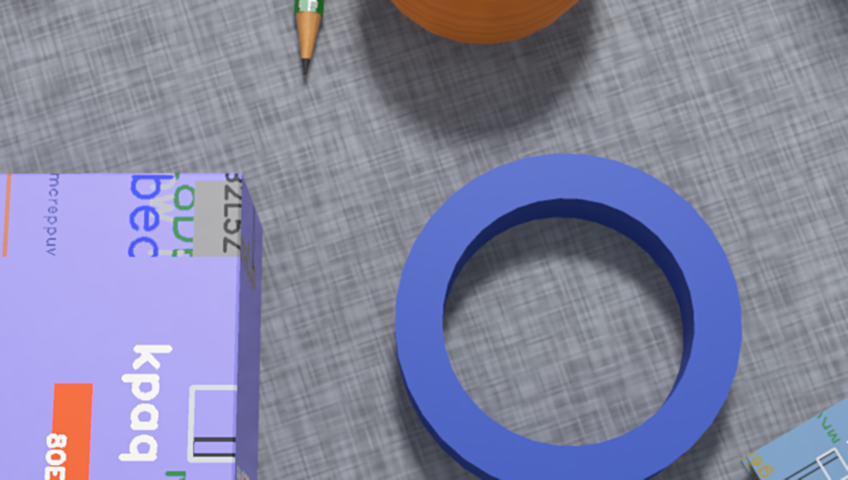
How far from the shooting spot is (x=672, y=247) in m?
0.537

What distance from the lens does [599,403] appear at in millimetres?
550

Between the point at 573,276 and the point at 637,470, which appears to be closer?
the point at 637,470

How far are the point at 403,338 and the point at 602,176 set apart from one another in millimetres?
79

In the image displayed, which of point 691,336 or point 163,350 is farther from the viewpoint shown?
point 691,336

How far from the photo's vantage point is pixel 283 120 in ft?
1.876

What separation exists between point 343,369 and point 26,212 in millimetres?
114

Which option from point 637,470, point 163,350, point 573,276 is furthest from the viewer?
point 573,276

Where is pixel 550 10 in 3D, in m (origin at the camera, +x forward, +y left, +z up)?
(0.536, -0.038, 0.070)

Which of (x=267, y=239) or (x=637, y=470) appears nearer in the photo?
(x=637, y=470)

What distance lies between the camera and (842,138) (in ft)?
1.870

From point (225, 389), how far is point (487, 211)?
10.5cm

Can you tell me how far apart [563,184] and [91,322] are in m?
0.150

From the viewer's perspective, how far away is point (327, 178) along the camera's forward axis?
1.861 ft

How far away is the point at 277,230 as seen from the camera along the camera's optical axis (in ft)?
1.847

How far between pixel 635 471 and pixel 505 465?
0.038 metres

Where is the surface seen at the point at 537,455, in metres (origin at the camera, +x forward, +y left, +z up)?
(0.522, -0.034, -0.064)

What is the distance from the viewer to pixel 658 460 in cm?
52.2

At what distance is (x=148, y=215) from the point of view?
0.496 m

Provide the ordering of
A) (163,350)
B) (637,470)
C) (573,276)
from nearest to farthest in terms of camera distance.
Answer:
(163,350) < (637,470) < (573,276)

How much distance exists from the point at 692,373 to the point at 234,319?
0.139 metres

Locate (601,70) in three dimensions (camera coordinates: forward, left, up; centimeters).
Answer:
(57.6, -5.8, 5.5)

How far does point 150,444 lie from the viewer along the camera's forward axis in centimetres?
48.1
